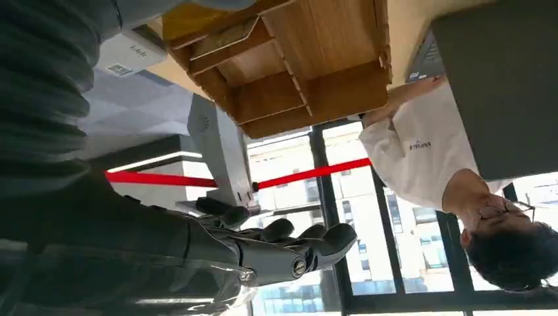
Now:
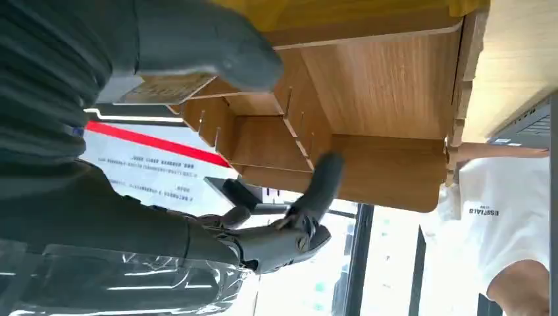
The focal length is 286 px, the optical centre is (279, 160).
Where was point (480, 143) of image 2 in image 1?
[401, 85]
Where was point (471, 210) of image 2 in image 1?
[411, 146]
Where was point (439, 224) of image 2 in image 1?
[392, 164]
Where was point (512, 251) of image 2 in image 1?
[448, 168]
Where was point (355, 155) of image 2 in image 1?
[326, 88]
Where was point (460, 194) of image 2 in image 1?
[399, 137]
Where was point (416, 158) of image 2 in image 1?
[366, 76]
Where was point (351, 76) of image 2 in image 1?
[314, 27]
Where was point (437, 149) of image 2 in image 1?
[377, 66]
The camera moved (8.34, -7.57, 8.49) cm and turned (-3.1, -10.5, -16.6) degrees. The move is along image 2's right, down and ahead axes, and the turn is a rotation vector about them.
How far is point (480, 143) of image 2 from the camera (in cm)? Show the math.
In image 1: (401, 85)
Lens distortion: small
Without the rotation = (401, 85) rotated by (3.1, 10.5, 16.6) degrees = (492, 110)
Disparity in y = 110 - 143 = -33 px
Pixels from centre = 110 - 160 = -50 px
Depth = (focal length × move down - pixels from centre × move ahead) / disparity = (286 × (-7.57) - (-50) × 8.49) / (-33) = (-2165.02 - (-424.5)) / (-33) = -1740.52 / (-33) = 52.7 cm
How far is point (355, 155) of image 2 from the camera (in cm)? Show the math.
In image 1: (326, 88)
Lens distortion: small
Without the rotation = (326, 88) rotated by (3.1, 10.5, 16.6) degrees = (405, 93)
Disparity in y = 93 - 155 = -62 px
Pixels from centre = 93 - 160 = -67 px
Depth = (focal length × move down - pixels from centre × move ahead) / disparity = (286 × (-7.57) - (-67) × 8.49) / (-62) = (-2165.02 - (-568.83)) / (-62) = -1596.19 / (-62) = 25.7 cm
